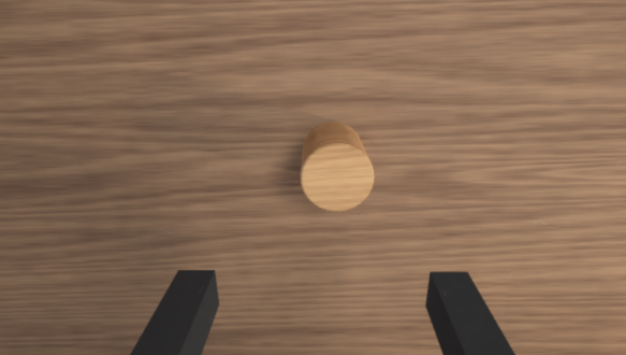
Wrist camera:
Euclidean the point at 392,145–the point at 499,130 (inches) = 3
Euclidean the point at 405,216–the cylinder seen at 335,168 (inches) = 4
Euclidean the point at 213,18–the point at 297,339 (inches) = 10
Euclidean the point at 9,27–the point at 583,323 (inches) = 18
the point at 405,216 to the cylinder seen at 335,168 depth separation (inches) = 3
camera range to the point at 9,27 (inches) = 8
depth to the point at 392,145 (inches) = 10
